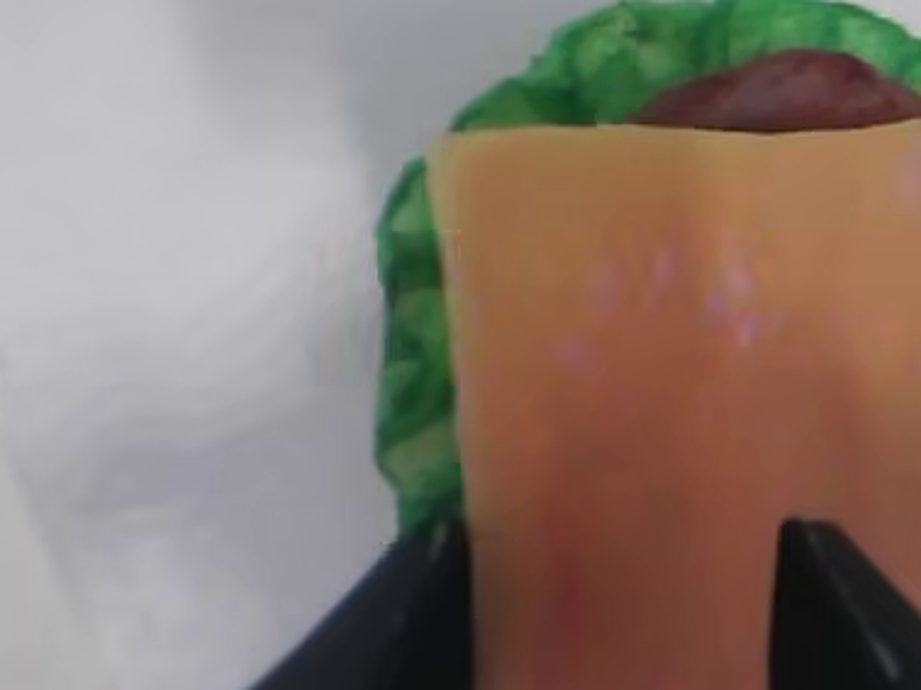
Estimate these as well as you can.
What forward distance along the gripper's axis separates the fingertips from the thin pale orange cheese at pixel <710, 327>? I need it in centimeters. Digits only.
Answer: 1.7
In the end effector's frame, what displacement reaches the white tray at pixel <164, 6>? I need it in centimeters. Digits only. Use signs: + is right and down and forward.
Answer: [-6.8, -4.4, 8.2]
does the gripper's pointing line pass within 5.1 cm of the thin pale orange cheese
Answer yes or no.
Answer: yes
